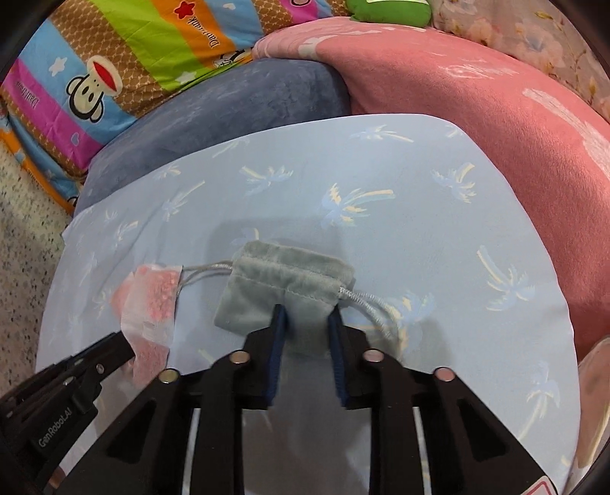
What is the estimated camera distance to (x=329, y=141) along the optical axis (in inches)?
8.14

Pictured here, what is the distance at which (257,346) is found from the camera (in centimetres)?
8.5

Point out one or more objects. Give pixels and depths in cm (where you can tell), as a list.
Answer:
- small grey velvet drawstring bag [281,281]: 11.5 cm
- striped cartoon-monkey quilt [114,68]
- pale blue cushion [419,189]: 15.7 cm

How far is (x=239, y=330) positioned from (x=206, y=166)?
188 mm

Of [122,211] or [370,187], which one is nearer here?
[370,187]

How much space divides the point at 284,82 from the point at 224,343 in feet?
1.660

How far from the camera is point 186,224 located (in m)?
0.186

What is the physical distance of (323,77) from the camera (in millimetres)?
423

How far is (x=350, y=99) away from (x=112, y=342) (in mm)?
612

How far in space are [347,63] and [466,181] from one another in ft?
1.229

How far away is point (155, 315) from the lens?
135 mm

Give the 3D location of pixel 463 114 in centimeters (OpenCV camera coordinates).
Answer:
(20.4, -18.6, 21.5)

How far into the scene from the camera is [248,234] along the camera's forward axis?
0.538 feet

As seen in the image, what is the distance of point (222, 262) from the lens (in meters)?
0.157

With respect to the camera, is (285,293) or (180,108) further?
(180,108)

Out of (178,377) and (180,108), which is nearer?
(178,377)

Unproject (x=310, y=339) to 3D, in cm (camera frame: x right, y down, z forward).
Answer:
(0.2, 4.1, 11.2)

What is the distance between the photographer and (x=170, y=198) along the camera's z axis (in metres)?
0.214
